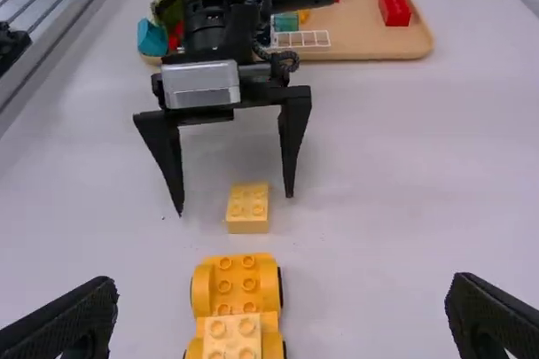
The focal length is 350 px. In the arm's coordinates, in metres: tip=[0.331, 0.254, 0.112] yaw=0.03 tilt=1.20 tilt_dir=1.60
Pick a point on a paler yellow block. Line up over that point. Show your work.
Paler yellow block: at (233, 346)
Where the gripper would land: below the image
Error right in the image ≈ -0.029 m
Error up in the image ≈ 0.018 m
Image right, in the arm's axes = (cos(yaw), sin(yaw)) = (cos(0.03), sin(0.03)) = (1.000, 0.030)
Image up, in the arm's axes = (-sin(yaw), cos(yaw)) = (-0.030, 1.000)
Move = error right * image right + error up * image up = -0.029 * (1.000, 0.030) + 0.018 * (-0.030, 1.000) = (-0.030, 0.017) m
Goal = tip + move = (0.331, 0.254) + (-0.030, 0.017) = (0.301, 0.271) m
Length of the move = sqrt((-0.030)^2 + 0.017^2) = 0.034 m
Lined up before moving (within 0.02 m)? 0.034 >= 0.02, so no
